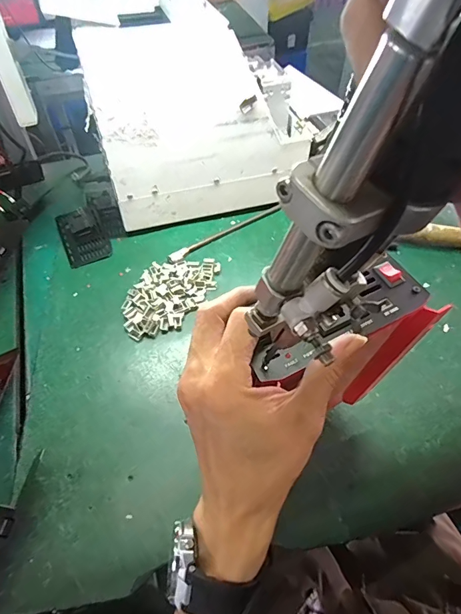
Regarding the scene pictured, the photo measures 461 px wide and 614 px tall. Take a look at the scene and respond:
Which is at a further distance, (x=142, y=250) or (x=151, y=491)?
(x=142, y=250)

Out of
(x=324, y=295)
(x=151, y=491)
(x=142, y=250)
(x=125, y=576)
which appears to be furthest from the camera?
(x=142, y=250)

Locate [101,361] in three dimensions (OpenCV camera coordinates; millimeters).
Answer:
(-169, 71, 517)

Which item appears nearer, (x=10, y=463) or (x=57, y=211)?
(x=10, y=463)

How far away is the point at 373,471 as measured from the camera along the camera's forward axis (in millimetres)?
436

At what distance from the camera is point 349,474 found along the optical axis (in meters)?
0.434

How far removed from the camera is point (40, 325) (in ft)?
1.806

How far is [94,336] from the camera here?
54.0 centimetres

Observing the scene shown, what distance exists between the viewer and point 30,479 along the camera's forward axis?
1.396 feet

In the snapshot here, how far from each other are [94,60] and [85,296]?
0.305 m

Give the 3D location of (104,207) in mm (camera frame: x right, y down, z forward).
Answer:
(-219, -174, 688)

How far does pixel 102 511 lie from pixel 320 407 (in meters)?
0.293

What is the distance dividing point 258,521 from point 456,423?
339 mm

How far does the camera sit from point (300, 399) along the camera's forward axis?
0.236 metres

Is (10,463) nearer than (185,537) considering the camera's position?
No

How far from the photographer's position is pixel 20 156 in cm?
72.0

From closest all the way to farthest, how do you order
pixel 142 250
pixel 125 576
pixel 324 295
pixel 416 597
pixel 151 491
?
pixel 324 295
pixel 125 576
pixel 151 491
pixel 416 597
pixel 142 250

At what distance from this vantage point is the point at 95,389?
1.618ft

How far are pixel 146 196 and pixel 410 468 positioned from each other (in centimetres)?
51.4

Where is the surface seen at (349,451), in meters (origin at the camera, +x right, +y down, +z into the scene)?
(0.133, 0.162, 0.442)

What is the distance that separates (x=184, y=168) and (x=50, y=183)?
0.322 metres

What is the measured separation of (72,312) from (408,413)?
18.26 inches

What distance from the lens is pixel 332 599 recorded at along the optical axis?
1.571 ft
